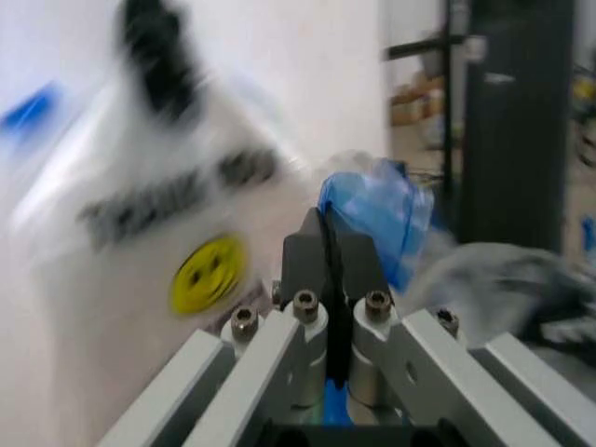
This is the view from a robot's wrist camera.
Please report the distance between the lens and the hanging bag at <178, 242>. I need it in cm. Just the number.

34.4

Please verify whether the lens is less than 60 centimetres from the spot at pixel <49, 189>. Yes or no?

Yes

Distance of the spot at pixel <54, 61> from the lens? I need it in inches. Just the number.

11.7

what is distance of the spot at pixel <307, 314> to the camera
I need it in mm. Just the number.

86

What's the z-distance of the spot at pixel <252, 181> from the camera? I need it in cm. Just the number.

41.5

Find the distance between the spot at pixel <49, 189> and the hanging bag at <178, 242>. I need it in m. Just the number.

0.123

